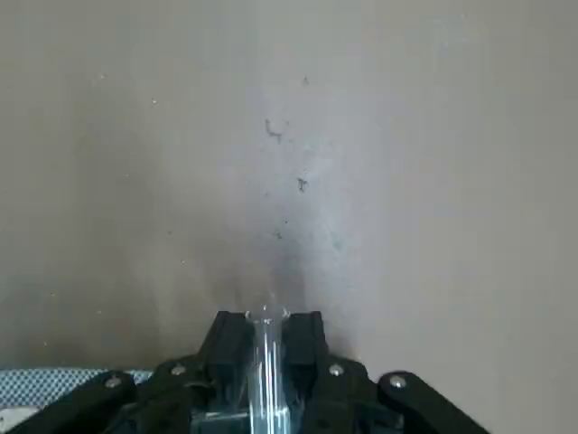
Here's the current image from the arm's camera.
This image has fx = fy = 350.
What's the range from the camera to the point at [103, 294]?
=> 7.4 inches.
Kindly provide the distance between the point at [530, 334] and the point at [314, 111].
=> 7.0 inches.
Give me the depth of the point at [530, 334].
=> 7.8 inches.
From the camera, how far is the point at [2, 185]?
=> 7.5 inches.
How far off is the point at [314, 111] from whoever took this picture?
=> 8.0 inches.
